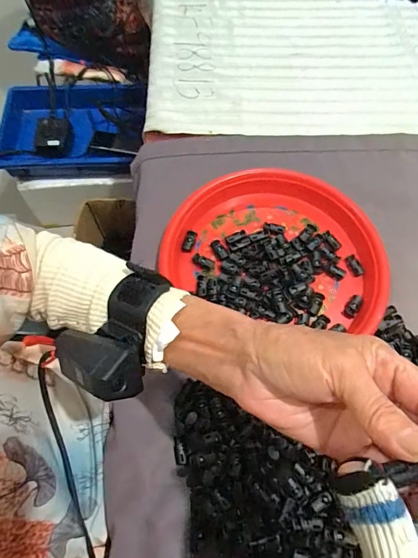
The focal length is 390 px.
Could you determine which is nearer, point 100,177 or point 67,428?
point 67,428

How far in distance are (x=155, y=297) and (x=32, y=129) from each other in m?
0.863

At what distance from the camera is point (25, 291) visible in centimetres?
29.1

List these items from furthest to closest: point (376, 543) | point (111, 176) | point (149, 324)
point (111, 176)
point (149, 324)
point (376, 543)

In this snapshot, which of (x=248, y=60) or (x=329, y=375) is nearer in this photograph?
(x=329, y=375)

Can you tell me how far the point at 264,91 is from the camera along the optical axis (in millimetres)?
602

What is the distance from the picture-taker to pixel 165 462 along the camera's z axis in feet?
1.250

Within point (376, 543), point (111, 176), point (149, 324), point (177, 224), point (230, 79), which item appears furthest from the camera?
point (111, 176)

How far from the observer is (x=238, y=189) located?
1.647 feet

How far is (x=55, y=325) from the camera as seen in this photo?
1.039 ft

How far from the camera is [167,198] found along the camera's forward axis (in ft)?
1.728

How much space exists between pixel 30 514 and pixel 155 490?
115 mm

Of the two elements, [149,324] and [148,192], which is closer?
[149,324]

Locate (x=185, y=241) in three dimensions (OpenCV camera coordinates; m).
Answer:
(-0.030, -0.049, 0.479)

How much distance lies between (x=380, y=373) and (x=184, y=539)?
0.844ft

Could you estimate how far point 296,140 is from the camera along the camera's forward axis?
1.823ft

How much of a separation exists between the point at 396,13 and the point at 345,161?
36.7cm

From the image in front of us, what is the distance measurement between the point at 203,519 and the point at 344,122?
1.758 feet

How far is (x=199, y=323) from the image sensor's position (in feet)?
0.847

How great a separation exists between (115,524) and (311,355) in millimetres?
256

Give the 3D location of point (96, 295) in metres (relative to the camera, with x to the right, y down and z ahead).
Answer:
(-0.084, 0.011, 0.291)

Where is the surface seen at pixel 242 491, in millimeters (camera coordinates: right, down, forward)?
(30, 194, 369)

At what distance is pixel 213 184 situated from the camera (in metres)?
0.490
